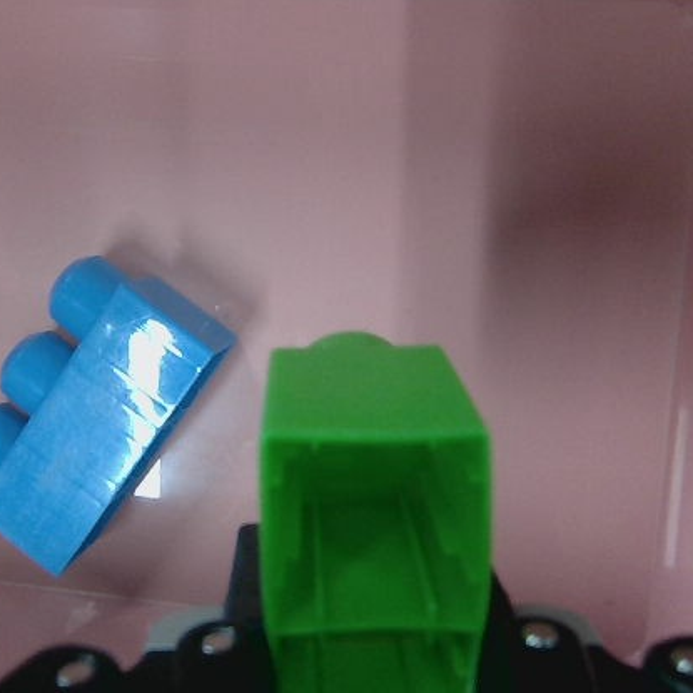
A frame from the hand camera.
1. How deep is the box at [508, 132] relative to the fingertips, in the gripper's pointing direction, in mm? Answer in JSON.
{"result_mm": 111}
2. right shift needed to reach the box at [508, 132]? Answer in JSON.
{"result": true}
